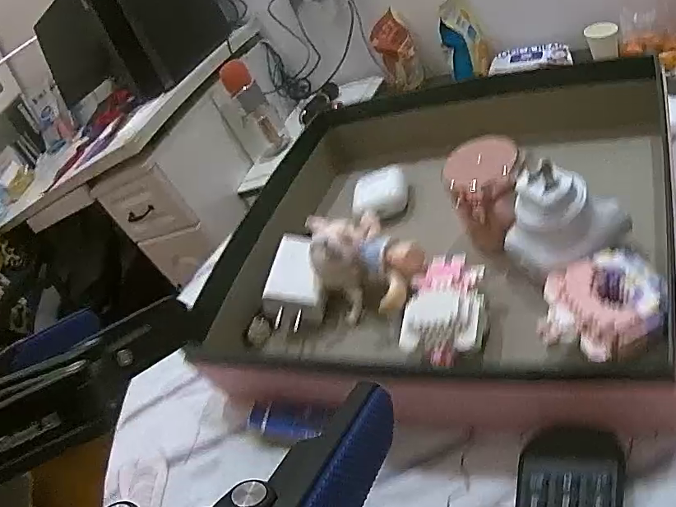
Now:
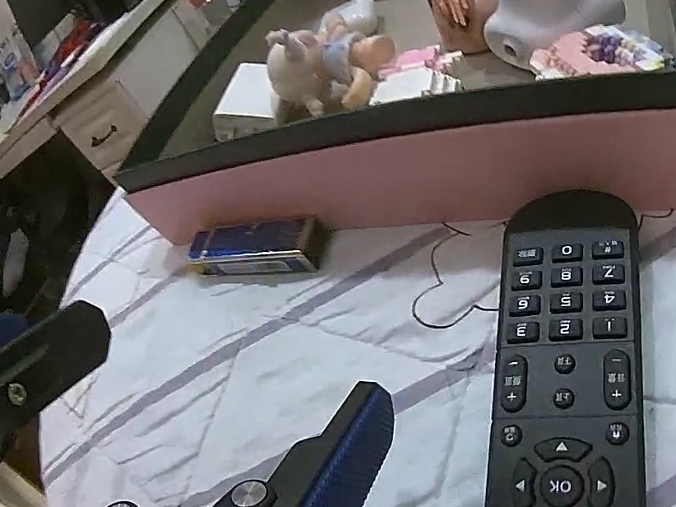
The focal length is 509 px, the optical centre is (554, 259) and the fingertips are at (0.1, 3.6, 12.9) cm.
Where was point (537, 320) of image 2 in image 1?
out of view
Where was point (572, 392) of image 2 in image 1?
out of view
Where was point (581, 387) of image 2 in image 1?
out of view
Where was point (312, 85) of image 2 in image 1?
[351, 278]
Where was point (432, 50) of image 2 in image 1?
[459, 263]
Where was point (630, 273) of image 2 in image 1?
[615, 503]
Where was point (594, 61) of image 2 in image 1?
[599, 299]
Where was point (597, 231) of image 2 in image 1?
[592, 462]
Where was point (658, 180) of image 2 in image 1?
[644, 422]
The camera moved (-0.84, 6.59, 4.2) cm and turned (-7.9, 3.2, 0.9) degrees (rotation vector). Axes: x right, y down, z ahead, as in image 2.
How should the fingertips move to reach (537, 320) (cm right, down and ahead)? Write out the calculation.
Same point in image 1: out of view, so can't triangulate
Depth ≈ 15.3 cm
Right of the camera = (x − centre x) × depth / focal length = (537 − 554) × 15.3 / 509 = -0.5 cm
Down from the camera = (y − centre y) × depth / focal length = (320 − 259) × 15.3 / 509 = 1.8 cm
Offset = (right, down, depth) − fingertips = (-0.5, 1.8, 15.3) − (0.1, 3.6, 12.9) = (-0.6, -1.8, 2.4) cm
Is that point where the fingertips would close? no
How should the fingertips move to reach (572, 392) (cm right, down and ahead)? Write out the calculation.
Same point in image 1: out of view, so can't triangulate
Depth ≈ 13.8 cm
Right of the camera = (x − centre x) × depth / focal length = (572 − 554) × 13.8 / 509 = 0.5 cm
Down from the camera = (y − centre y) × depth / focal length = (392 − 259) × 13.8 / 509 = 3.6 cm
Offset = (right, down, depth) − fingertips = (0.5, 3.6, 13.8) − (0.1, 3.6, 12.9) = (0.4, 0.0, 0.9) cm
Is that point where the fingertips would close? maybe
